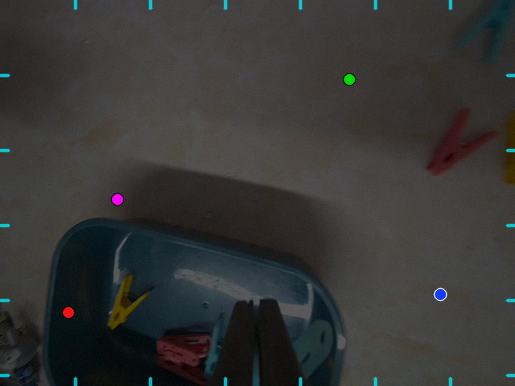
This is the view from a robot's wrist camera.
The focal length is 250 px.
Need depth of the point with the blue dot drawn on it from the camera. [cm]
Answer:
23.3
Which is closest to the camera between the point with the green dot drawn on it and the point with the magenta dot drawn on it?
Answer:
point with the green dot drawn on it
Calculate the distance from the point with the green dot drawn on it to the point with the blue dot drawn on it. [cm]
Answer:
19.9
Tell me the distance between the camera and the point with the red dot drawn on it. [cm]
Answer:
23.7
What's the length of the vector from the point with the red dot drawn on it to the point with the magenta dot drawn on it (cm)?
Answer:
10.8
